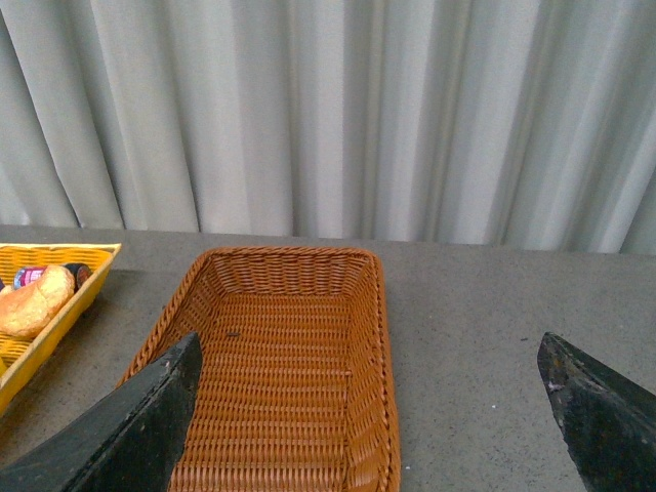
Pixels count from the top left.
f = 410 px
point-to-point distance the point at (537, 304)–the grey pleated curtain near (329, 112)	0.412 m
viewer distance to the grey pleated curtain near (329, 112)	0.625 m
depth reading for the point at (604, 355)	0.480 m
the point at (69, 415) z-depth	0.410 m
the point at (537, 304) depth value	0.565 m
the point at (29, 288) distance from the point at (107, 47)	0.345 m
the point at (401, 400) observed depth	0.423 m
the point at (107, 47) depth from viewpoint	0.568 m
